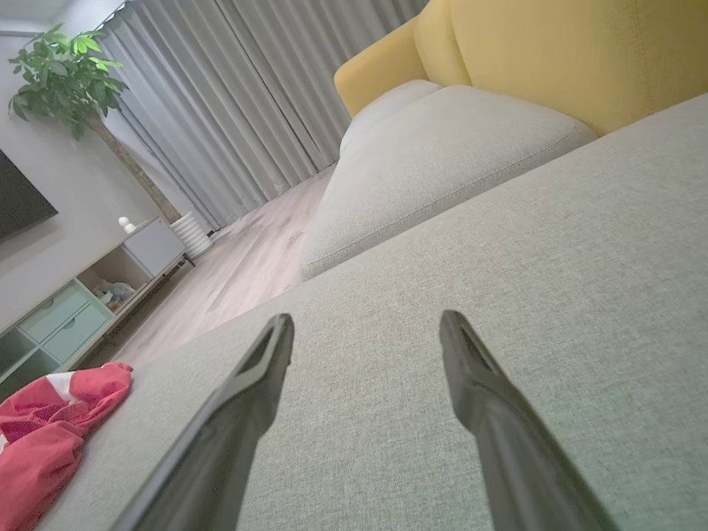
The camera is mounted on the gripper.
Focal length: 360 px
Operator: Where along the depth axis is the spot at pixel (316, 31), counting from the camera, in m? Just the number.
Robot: 3.270
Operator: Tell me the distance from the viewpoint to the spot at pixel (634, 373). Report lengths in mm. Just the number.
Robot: 165
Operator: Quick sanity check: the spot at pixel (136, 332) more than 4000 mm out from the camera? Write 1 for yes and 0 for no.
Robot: 0
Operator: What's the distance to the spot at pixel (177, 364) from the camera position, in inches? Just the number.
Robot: 18.4
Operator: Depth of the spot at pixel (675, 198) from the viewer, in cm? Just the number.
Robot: 24.5
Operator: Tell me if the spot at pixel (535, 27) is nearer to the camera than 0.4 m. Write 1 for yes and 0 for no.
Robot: 0
